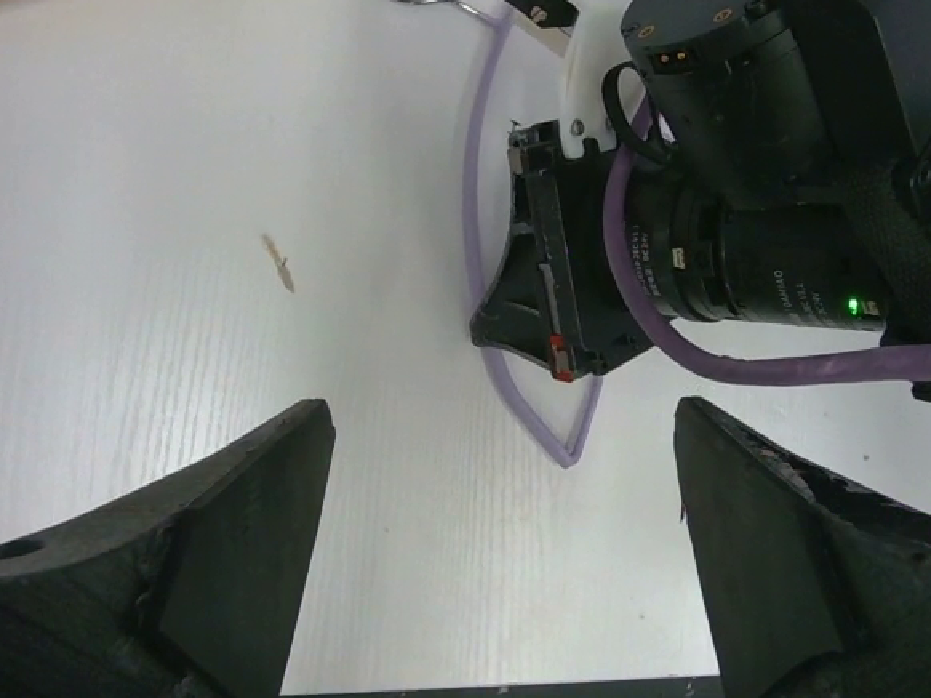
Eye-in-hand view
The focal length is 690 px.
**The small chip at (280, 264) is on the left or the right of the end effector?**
Left.

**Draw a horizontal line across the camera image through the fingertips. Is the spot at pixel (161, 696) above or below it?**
Below.

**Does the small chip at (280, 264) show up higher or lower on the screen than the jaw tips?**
Higher.

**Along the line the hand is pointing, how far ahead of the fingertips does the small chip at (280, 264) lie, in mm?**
Around 153 millimetres.

